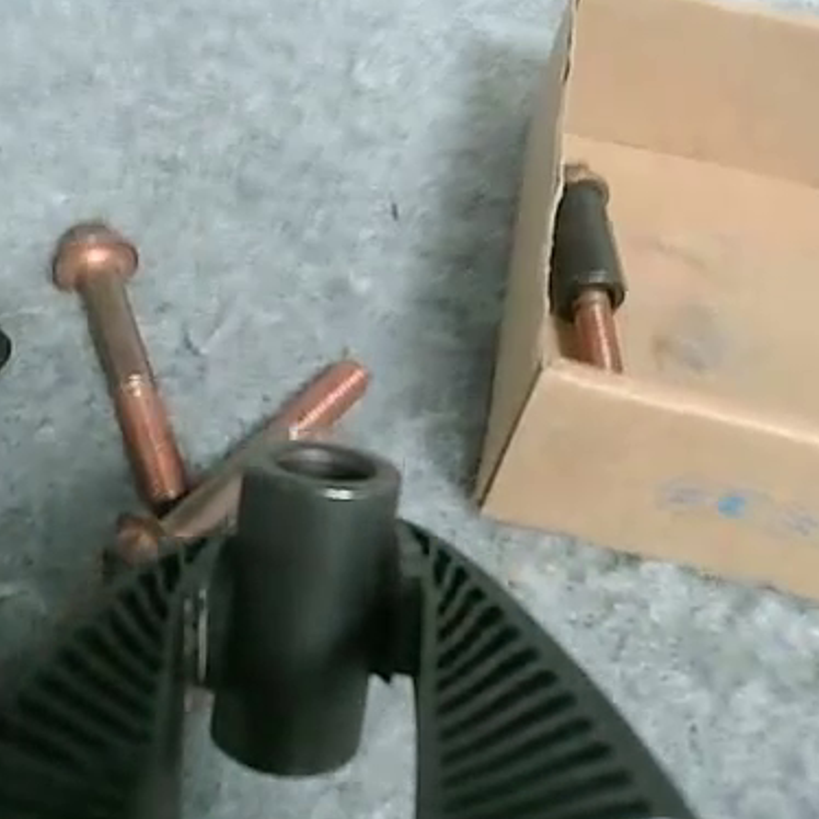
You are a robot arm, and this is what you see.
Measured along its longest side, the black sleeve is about 4.0 cm.
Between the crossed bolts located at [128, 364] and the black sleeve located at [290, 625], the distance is 11.6 cm.
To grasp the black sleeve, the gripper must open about 2.1 cm.
